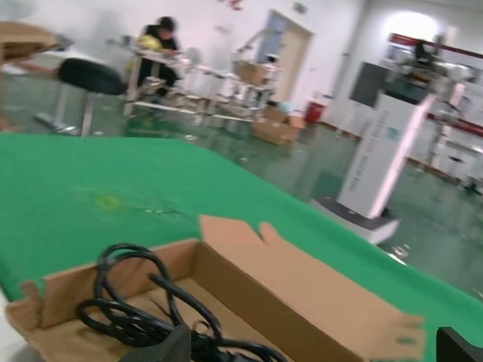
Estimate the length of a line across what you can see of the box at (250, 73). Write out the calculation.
Real size ≈ 44.8 cm
Edge pixels: (236, 71), (264, 76)
Size in pixels = sqrt((264 - 236)^2 + (76 - 71)^2) = 28 px
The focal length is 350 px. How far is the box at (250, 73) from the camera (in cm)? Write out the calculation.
Distance = focal length * real size / size in pixels = 350 * 44.8 / 28 = 560.0 cm
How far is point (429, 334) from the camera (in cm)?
50.2
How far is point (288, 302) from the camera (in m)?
0.383
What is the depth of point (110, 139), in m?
0.812
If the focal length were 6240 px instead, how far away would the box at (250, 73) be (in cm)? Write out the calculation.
Distance = focal length * real size / size in pixels = 6240 * 44.8 / 28 = 9984.0 cm
